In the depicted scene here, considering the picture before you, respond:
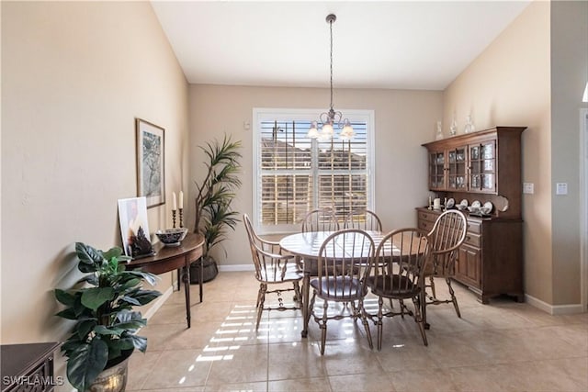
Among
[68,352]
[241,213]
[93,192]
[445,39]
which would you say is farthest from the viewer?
[241,213]

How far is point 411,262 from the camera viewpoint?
2.36 m

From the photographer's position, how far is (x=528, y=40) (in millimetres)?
2986

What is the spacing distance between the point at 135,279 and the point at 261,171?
2.85 meters

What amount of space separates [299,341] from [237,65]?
3340mm

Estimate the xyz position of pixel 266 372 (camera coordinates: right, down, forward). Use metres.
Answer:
(-0.19, 1.23, 2.01)

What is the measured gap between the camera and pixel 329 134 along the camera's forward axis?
2.67 m

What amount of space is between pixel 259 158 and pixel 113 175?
231 centimetres

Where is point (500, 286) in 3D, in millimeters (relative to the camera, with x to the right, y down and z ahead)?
(2211, 975, 3102)

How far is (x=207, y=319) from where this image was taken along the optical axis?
2797 millimetres

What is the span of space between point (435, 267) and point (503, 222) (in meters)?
1.06

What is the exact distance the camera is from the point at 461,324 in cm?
264

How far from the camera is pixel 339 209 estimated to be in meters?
4.42

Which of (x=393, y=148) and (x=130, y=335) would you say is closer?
(x=130, y=335)

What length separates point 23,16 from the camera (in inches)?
53.4

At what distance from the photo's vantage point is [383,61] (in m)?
3.80

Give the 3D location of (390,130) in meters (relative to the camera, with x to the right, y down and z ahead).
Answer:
(1.50, -1.01, 4.46)

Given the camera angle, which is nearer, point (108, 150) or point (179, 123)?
point (108, 150)

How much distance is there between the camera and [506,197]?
10.2 ft

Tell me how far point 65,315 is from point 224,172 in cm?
248

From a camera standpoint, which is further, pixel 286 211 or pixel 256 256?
pixel 286 211

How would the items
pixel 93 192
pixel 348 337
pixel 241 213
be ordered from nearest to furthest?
pixel 93 192 < pixel 348 337 < pixel 241 213

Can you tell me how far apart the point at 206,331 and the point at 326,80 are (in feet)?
11.5
